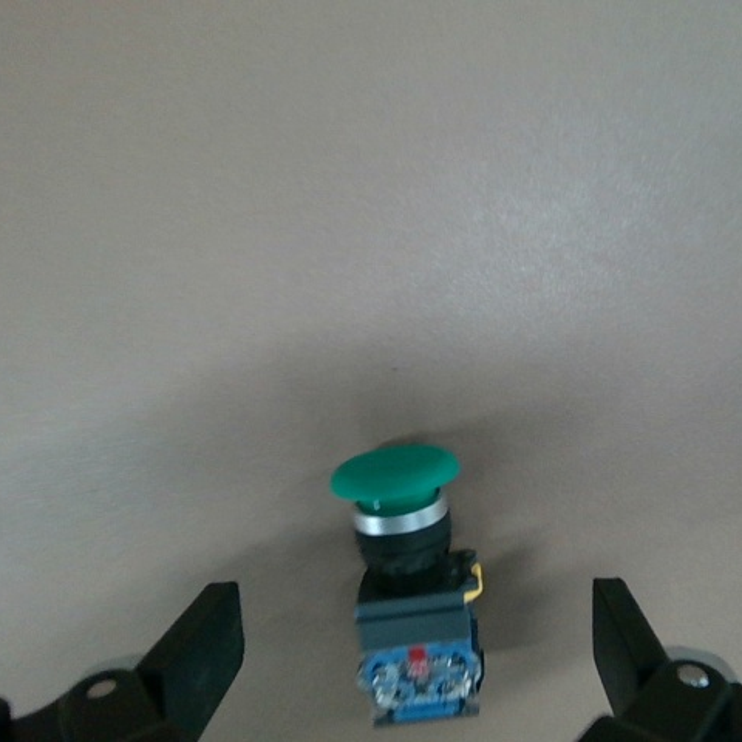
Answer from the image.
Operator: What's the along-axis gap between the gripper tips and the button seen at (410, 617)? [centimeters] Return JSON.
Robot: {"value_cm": 2.0}
